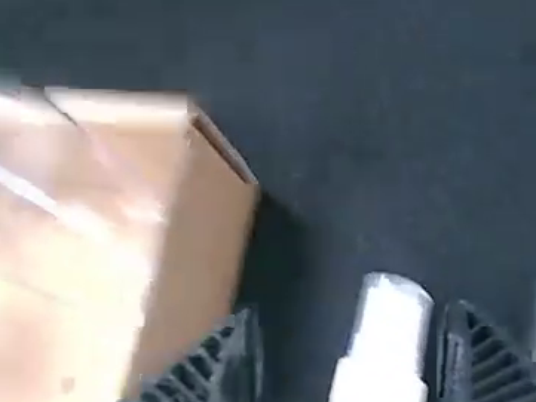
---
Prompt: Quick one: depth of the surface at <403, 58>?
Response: 22.2cm

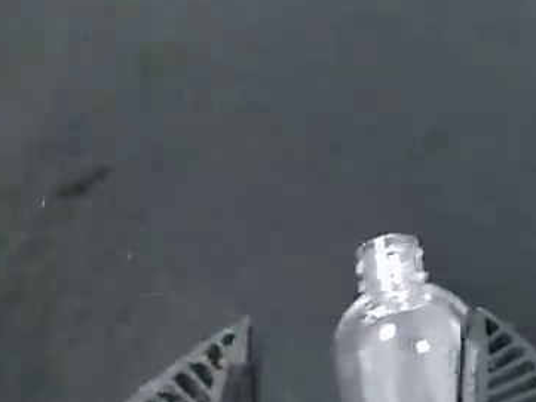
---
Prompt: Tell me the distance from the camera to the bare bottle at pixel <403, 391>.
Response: 15.4cm

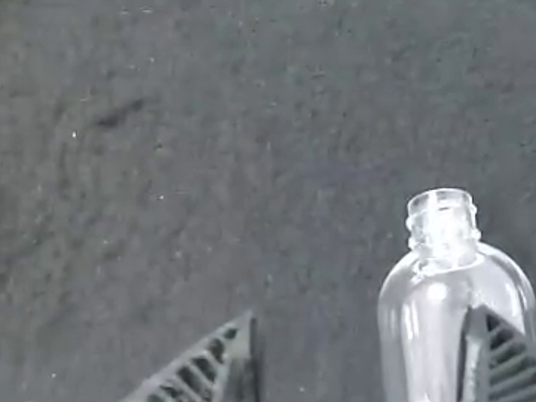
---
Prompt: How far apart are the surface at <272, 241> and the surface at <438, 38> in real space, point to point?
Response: 9.3cm

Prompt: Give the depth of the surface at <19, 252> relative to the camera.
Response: 22.9cm

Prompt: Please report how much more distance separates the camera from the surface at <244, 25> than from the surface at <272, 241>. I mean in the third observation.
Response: 3.6cm

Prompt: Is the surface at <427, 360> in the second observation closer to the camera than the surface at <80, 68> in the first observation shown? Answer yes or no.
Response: yes

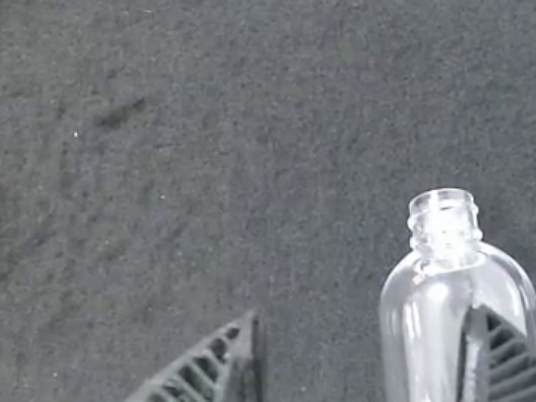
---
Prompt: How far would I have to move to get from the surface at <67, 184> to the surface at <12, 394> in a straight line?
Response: 7.0cm

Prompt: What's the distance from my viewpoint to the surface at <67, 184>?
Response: 23.6cm

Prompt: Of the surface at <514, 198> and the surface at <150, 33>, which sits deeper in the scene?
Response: the surface at <150, 33>

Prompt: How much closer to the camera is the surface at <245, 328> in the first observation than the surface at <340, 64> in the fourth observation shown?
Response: 10.9cm

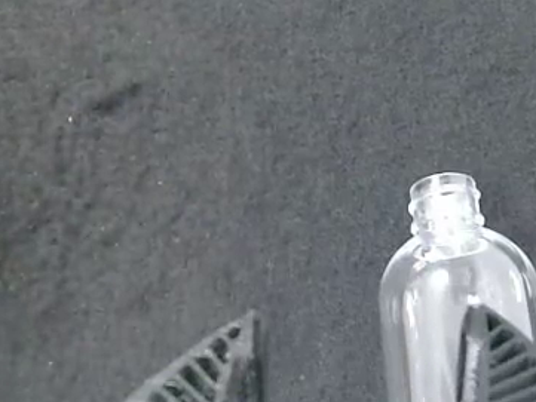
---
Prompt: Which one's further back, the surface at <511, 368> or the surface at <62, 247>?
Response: the surface at <62, 247>

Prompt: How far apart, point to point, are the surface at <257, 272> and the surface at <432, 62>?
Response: 9.1cm

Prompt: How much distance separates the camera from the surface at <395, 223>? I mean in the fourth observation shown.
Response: 21.0cm

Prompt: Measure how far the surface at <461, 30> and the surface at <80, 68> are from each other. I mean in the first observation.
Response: 14.9cm

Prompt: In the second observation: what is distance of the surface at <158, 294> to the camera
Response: 23.0cm

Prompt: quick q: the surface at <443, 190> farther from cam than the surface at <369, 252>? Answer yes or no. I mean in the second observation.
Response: yes

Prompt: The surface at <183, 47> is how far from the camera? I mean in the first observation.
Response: 26.1cm

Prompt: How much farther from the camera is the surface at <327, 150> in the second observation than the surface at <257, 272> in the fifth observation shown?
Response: 3.7cm

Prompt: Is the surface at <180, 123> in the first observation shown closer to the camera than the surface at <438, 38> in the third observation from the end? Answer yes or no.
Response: yes

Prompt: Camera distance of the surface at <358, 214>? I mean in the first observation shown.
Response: 20.7cm

